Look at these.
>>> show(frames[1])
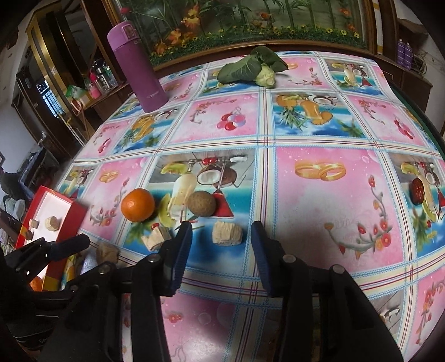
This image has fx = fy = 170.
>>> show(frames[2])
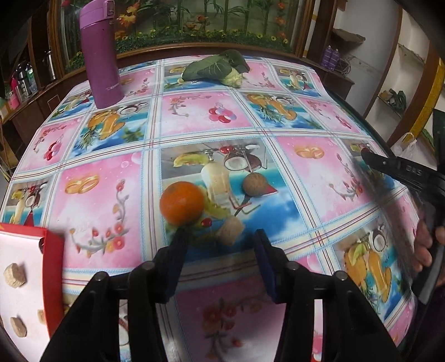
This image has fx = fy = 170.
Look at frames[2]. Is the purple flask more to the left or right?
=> Left
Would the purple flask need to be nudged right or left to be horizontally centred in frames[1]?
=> Right
